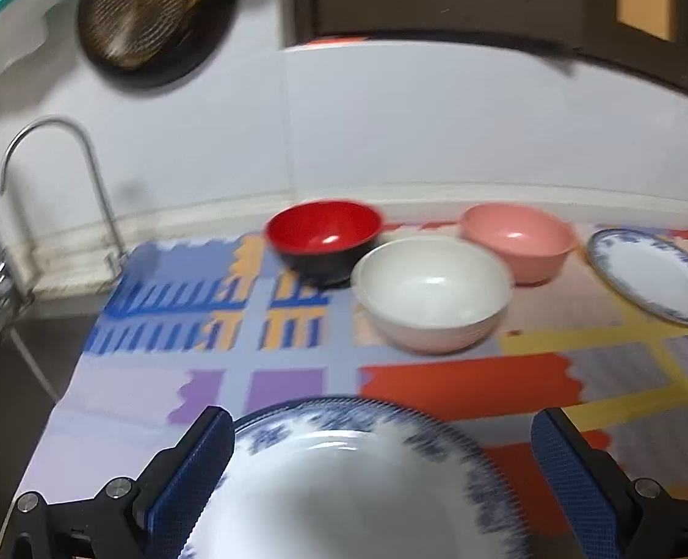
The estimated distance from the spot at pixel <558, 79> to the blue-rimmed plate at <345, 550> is 537 mm.
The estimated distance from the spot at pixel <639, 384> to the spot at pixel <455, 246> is 215 mm.
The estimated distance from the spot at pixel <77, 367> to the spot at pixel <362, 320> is 309 mm.
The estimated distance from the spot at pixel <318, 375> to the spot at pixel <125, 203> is 402 mm.
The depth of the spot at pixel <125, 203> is 476 mm.
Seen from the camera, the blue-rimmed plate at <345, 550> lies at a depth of 171 mm.
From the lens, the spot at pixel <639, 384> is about 236 mm away.
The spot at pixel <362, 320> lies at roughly 344 mm from the camera.
